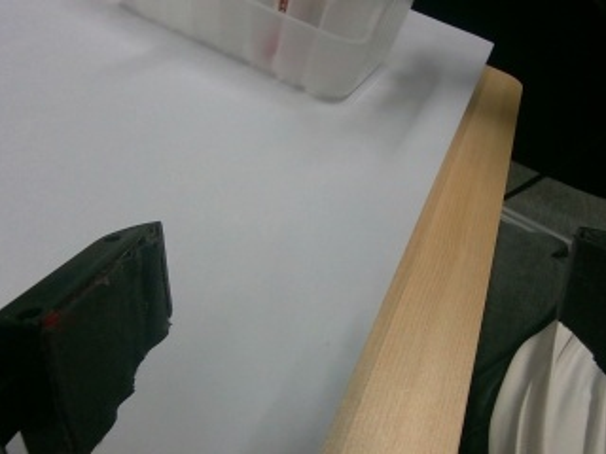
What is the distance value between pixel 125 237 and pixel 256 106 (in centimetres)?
22.0

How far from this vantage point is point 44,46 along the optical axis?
0.939 ft

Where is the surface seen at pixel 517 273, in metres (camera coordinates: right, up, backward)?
(0.171, -0.037, -0.317)

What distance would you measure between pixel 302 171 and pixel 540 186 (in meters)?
1.52

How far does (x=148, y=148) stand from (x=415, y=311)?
175mm

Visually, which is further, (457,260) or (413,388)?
(457,260)

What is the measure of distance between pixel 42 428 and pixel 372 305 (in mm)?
149

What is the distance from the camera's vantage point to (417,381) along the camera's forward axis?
19.4cm

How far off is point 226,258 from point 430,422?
4.73 inches

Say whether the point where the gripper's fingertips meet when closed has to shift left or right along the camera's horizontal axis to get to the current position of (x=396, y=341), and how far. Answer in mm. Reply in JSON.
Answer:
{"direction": "right", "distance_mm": 32}

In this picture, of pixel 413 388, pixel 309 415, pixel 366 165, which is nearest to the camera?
pixel 309 415

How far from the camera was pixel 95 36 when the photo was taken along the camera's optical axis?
30.8 cm

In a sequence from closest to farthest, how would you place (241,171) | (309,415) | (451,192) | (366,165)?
(309,415) → (241,171) → (366,165) → (451,192)

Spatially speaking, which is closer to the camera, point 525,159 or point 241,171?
point 241,171

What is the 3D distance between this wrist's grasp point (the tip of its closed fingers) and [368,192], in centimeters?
14.5

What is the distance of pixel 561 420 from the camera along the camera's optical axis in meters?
0.22

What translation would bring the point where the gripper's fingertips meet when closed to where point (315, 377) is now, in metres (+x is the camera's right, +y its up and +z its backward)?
(-0.011, -0.053, -0.052)

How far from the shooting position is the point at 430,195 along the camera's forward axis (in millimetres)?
294

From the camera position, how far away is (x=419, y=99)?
0.35m

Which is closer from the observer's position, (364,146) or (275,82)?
(364,146)

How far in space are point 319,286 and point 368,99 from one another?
19.7 cm

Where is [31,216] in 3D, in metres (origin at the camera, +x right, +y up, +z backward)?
(-0.122, 0.005, -0.190)

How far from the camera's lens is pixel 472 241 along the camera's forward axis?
0.27 meters

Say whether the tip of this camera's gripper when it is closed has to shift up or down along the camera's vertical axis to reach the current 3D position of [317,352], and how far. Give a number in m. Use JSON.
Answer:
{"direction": "down", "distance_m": 0.045}

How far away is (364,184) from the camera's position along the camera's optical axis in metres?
0.26

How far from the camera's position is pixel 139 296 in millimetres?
83

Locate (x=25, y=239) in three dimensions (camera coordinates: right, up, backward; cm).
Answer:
(-11.8, -0.5, -18.2)
